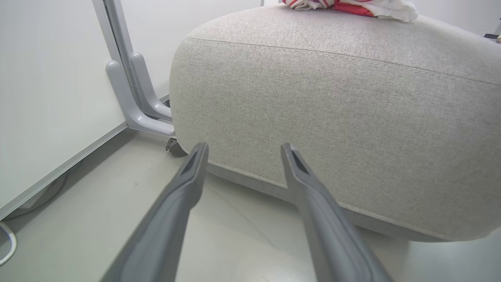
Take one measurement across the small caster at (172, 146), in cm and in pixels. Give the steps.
Real size ≈ 5.6 cm
Opposite edges: (168, 141), (180, 157)
Apparent size = √((180 - 168)² + (157 - 141)²) = 20 px
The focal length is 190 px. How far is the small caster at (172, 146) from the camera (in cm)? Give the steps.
Depth = focal length × real size / apparent size = 190 × 5.6 / 20 = 53.2 cm
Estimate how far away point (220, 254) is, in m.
0.352
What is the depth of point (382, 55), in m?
0.210
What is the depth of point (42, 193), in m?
0.411
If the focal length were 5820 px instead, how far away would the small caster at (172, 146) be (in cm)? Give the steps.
Depth = focal length × real size / apparent size = 5820 × 5.6 / 20 = 1629.6 cm
